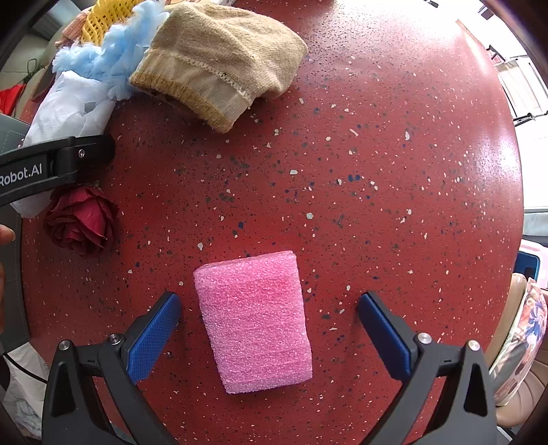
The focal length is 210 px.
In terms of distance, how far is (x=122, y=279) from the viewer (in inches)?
4.33

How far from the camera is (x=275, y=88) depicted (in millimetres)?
81

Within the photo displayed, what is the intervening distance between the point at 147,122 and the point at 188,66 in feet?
0.210

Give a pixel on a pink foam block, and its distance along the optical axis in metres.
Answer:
[255,320], 0.088 metres

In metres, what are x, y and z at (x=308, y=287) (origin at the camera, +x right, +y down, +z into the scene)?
(0.021, 0.029, 0.109)

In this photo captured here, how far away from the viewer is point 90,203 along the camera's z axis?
8.3cm

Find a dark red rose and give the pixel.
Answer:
(81, 223)

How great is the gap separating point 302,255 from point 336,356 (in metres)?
0.070

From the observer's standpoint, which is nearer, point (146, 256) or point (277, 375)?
point (277, 375)

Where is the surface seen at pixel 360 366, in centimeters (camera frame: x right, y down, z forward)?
(6.2, 8.9, 11.2)

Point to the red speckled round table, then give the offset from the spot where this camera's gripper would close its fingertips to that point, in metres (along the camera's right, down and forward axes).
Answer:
[377, 171], offset (0.062, -0.072, -0.023)

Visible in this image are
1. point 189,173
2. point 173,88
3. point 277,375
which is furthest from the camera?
point 189,173

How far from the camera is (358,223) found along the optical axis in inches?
4.24

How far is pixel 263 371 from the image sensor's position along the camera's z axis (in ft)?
0.286

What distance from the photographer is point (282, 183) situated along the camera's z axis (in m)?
0.107

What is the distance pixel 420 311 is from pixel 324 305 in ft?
0.243

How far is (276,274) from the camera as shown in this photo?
89 mm

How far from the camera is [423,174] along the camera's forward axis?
10.6cm

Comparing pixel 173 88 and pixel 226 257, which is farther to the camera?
pixel 226 257
